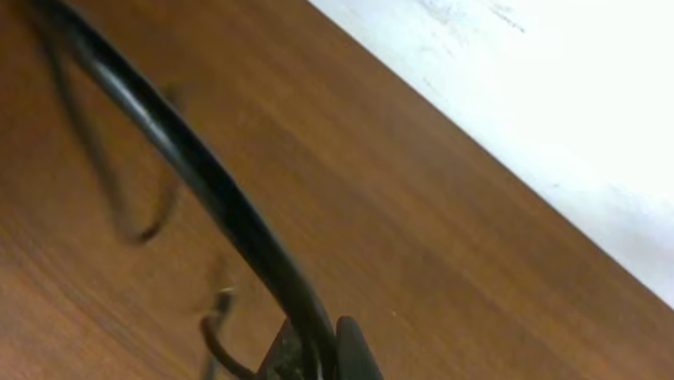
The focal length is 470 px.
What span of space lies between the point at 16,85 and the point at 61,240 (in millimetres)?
167

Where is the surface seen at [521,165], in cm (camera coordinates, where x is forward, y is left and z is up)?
(57.5, -22.4, 3.0)

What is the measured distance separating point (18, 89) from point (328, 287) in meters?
0.37

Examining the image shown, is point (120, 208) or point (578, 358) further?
point (578, 358)

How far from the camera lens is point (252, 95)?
1.734ft

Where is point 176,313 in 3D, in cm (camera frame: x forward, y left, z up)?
(45.2, 15.3, -11.8)

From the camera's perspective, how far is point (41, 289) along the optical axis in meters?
0.43

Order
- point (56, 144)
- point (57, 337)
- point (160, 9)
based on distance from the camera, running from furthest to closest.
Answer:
point (160, 9) → point (56, 144) → point (57, 337)

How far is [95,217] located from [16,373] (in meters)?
0.15

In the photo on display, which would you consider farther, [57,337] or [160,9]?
[160,9]

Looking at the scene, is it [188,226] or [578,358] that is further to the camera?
[578,358]

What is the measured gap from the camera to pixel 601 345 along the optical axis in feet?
1.86

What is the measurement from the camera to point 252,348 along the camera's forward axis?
1.520 feet

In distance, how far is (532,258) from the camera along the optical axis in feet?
1.88

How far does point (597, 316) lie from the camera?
57.6 cm

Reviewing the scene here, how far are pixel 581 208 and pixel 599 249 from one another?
0.07m

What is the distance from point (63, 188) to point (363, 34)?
36.9 cm

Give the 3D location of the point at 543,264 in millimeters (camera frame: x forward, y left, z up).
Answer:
(574, -249, -89)

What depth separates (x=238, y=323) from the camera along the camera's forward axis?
465 millimetres

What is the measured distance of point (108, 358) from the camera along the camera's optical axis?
0.43 m

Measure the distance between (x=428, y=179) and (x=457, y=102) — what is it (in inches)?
3.82

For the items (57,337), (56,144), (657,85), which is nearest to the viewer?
(657,85)

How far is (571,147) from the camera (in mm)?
501
